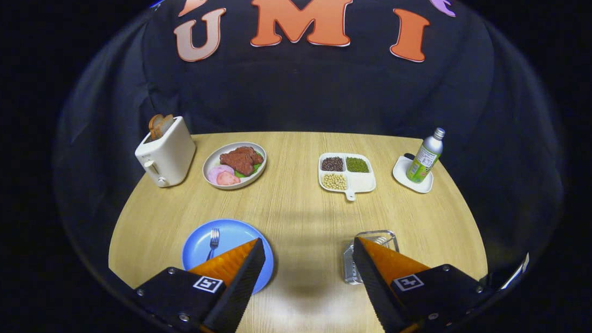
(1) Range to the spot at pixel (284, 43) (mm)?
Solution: It's roughly 481 mm from the lens.
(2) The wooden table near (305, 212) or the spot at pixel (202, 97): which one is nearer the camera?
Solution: The wooden table near (305, 212) is the nearer one.
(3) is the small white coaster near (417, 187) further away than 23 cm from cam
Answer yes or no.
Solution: Yes.
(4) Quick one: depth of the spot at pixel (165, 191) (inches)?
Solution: Looks like 17.7 in.
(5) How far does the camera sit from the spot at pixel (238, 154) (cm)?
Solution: 51.7 cm from the camera.
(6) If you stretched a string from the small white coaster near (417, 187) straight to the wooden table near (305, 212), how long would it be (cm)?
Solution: Around 32.4 cm.
